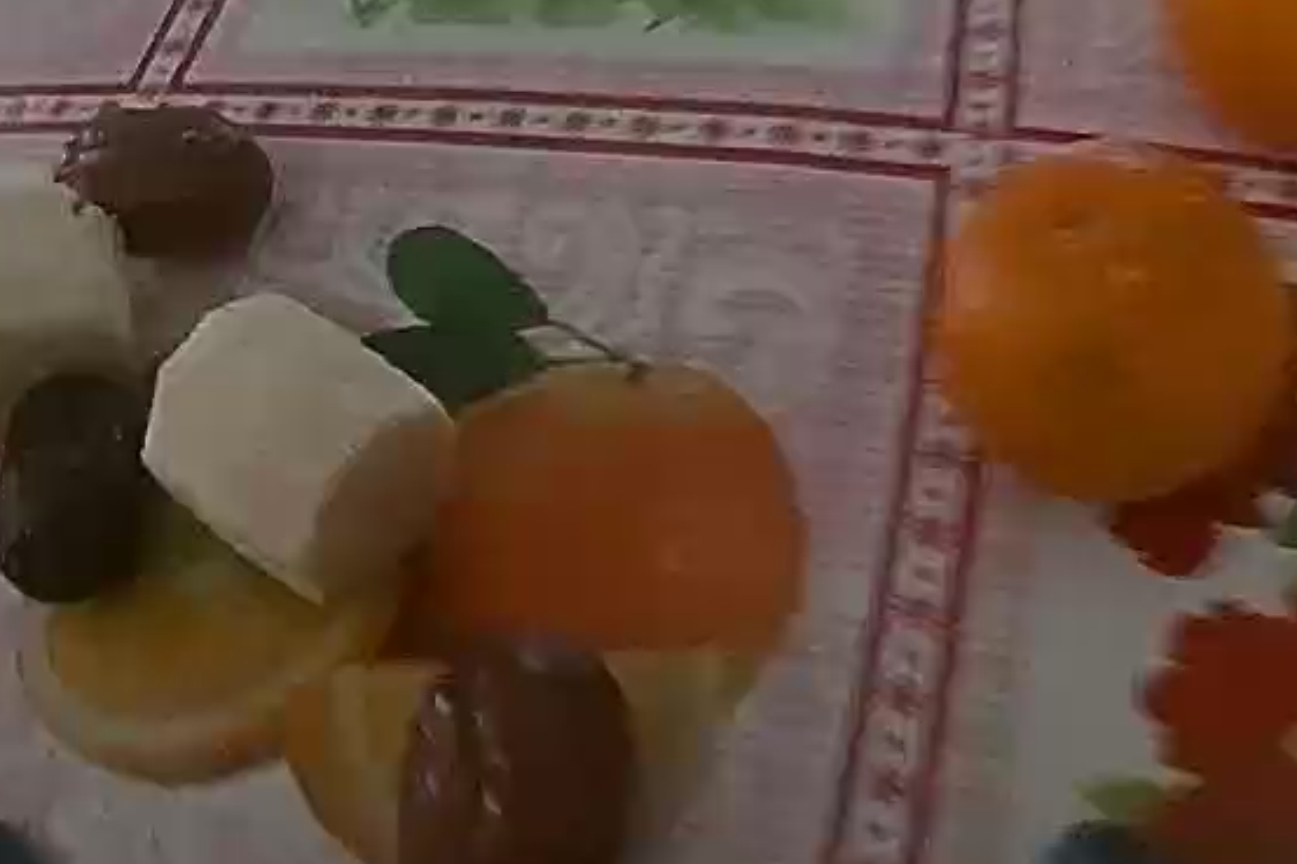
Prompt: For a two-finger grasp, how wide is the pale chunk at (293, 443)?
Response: 34 mm

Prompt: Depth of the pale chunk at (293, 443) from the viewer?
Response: 142 mm

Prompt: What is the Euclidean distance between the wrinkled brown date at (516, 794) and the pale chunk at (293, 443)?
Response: 42 mm

